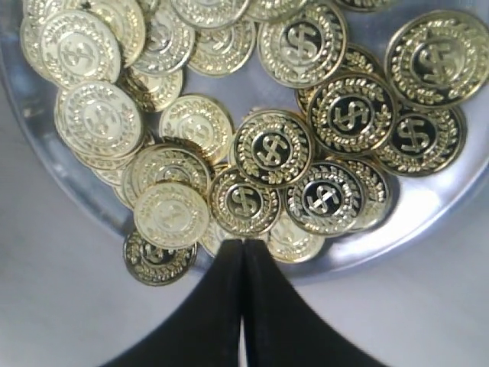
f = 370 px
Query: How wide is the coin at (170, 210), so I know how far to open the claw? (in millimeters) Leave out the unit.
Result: 33
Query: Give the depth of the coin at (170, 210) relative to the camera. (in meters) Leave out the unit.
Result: 0.166
